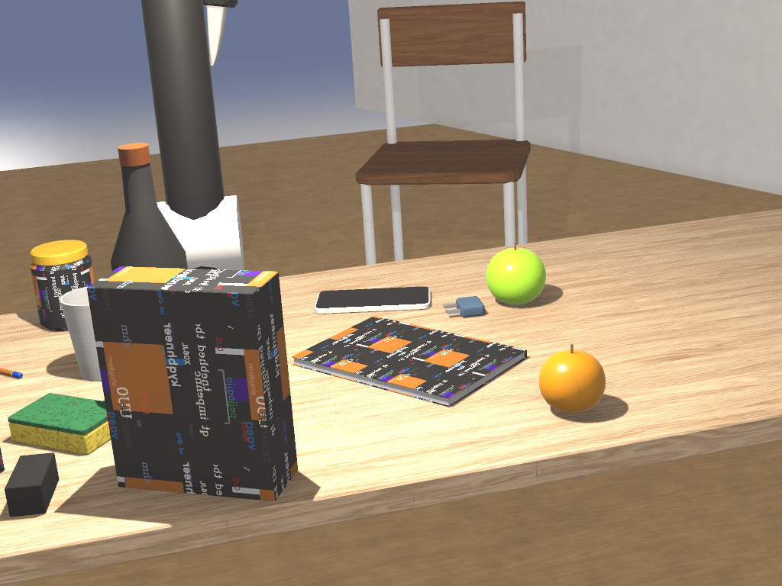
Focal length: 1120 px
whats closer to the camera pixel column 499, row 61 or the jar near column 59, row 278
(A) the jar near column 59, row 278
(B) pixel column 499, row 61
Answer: A
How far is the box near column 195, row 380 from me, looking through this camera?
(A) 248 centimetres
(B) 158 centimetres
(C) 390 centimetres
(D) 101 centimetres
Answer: D
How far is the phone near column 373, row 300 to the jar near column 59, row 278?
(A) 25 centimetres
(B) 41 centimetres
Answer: B
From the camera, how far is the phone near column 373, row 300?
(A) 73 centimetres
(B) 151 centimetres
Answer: B
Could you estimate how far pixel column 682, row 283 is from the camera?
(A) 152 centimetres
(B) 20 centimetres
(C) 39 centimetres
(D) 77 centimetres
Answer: A
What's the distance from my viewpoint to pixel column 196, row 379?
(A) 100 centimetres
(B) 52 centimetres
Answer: A
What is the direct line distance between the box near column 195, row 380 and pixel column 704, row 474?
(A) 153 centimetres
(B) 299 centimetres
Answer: A
